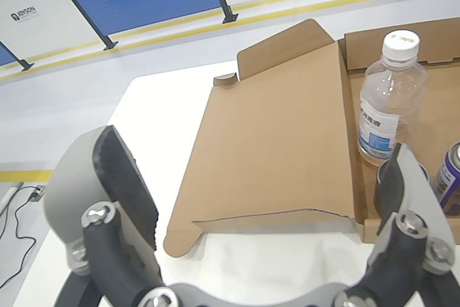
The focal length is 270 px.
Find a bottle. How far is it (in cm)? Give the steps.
Position in the image: (394, 84)
Edges: (361, 90), (419, 105)
Apparent size = √((419 - 361)² + (105 - 90)²) = 60 px
Actual size ≈ 5.9 cm
Depth = focal length × actual size / apparent size = 270 × 5.9 / 60 = 26.6 cm
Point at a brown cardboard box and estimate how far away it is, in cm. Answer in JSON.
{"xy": [275, 155], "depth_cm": 37.2}
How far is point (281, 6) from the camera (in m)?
2.304
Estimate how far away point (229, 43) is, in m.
2.191
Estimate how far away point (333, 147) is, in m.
0.331
